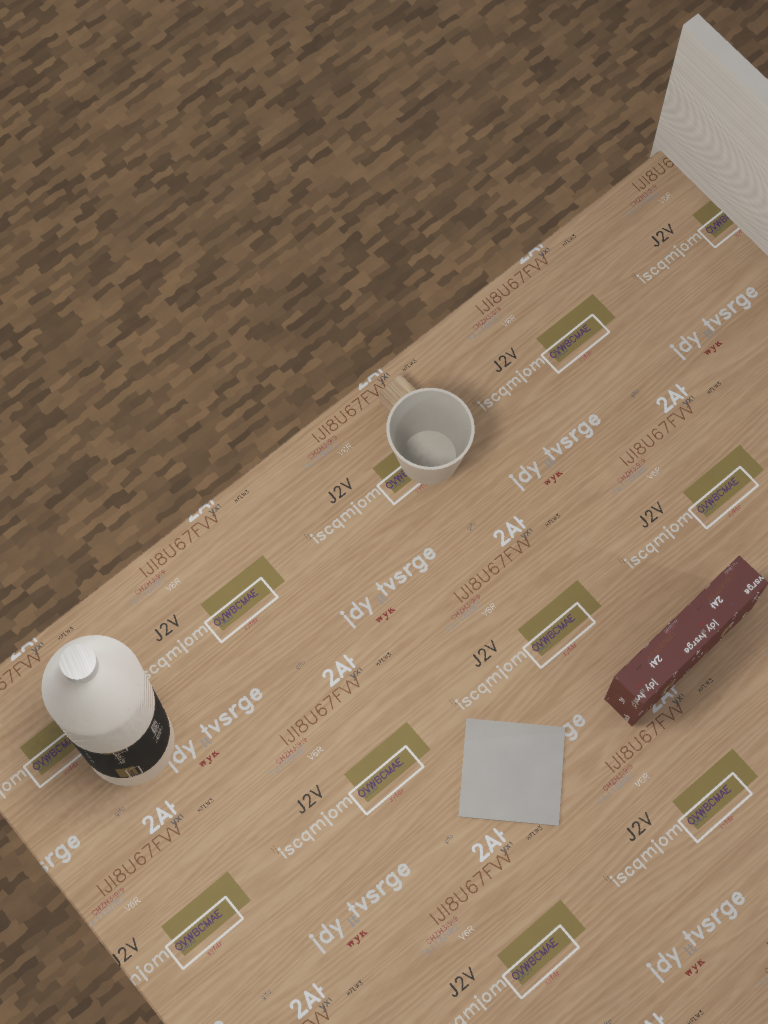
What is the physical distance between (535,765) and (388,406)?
0.399 meters

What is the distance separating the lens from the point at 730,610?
175.9cm

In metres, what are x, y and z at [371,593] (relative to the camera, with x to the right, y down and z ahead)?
(-0.013, 0.082, 1.864)

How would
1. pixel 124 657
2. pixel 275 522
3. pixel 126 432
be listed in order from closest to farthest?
pixel 124 657 < pixel 275 522 < pixel 126 432

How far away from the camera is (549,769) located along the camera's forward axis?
1.801m

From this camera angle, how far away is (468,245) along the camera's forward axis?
3026mm

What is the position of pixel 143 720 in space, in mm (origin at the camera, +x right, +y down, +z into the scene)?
(-212, 184, 1634)

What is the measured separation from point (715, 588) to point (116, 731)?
0.583 metres

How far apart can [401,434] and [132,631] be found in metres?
0.336

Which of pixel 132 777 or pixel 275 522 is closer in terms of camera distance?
pixel 132 777

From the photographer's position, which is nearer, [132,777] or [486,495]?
[132,777]

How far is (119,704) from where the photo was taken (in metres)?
1.573

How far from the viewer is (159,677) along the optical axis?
6.028 feet

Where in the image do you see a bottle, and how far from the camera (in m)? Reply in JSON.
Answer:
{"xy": [108, 709], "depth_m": 1.568}

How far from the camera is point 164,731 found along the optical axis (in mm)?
1742

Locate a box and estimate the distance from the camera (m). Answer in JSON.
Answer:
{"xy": [685, 640], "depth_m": 1.750}

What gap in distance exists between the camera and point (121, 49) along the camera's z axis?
315.3 centimetres

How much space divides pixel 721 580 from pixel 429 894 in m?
0.408

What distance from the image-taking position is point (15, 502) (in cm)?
288.7
